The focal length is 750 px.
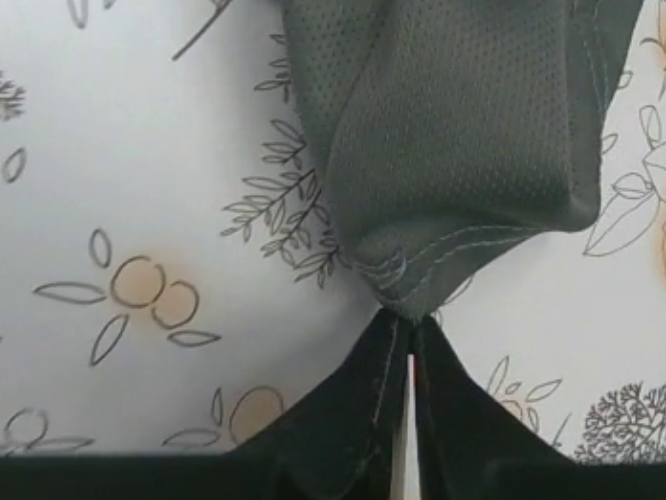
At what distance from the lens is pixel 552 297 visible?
0.174 metres

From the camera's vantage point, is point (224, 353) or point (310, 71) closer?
point (310, 71)

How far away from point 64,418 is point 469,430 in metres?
0.084

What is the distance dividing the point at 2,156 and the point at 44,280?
0.022m

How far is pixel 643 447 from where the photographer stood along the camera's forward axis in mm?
196

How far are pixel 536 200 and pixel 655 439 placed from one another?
11.1 cm

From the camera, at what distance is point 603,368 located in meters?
0.185

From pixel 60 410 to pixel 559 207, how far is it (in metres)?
0.095

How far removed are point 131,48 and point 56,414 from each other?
0.215ft

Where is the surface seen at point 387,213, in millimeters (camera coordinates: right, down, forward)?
(9, -6, 126)

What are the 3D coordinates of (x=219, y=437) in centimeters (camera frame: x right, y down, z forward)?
(-2.2, 3.7, 15.1)

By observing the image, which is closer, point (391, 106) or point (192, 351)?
point (391, 106)

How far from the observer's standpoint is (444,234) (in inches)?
5.22

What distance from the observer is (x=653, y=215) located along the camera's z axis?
0.181m

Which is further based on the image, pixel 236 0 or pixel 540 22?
pixel 236 0

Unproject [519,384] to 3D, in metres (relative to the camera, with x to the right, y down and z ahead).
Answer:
(0.045, 0.032, 0.176)

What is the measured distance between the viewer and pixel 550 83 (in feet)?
0.380

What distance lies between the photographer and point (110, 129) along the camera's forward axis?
133 millimetres

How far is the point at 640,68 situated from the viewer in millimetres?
171

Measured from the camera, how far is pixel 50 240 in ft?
0.436

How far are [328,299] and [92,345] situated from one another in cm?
4.5
